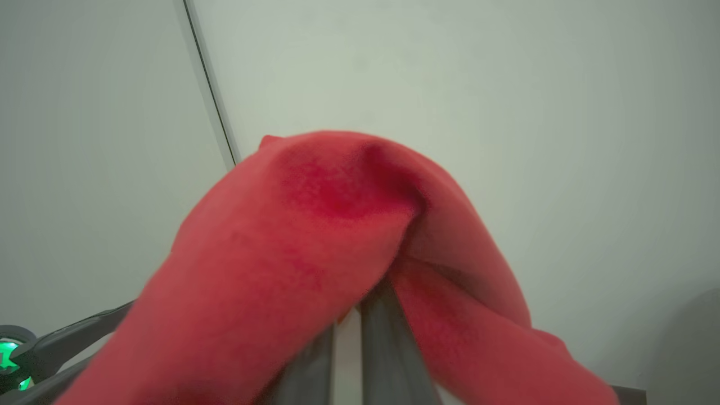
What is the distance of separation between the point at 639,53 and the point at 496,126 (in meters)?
0.186

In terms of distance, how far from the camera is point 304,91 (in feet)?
1.904

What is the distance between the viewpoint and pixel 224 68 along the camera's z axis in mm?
639

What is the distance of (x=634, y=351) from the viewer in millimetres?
446

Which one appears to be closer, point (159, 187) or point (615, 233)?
point (615, 233)

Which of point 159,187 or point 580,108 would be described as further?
point 159,187

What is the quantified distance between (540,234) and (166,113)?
0.806m

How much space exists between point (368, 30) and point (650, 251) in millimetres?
574

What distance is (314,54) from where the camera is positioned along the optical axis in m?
0.540

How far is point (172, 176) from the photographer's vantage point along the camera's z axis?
0.631m

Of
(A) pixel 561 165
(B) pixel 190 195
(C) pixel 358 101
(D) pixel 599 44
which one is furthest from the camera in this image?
(B) pixel 190 195

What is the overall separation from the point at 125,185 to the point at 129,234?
108 millimetres

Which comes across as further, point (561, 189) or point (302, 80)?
point (302, 80)

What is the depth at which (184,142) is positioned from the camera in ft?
2.110

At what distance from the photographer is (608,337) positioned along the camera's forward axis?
1.510 feet

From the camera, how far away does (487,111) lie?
432 millimetres

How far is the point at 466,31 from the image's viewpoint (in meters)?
0.406

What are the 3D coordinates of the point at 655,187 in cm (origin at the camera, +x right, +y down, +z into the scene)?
(40.7, -5.0, 36.3)

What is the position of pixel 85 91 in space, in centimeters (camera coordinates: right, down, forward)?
(-54.5, -25.9, 50.0)

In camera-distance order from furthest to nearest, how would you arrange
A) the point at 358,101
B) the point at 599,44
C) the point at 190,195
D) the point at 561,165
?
1. the point at 190,195
2. the point at 358,101
3. the point at 561,165
4. the point at 599,44

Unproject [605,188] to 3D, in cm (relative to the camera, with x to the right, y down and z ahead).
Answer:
(35.7, -5.2, 39.2)

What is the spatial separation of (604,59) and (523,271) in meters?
0.339

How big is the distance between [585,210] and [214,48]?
2.728 ft
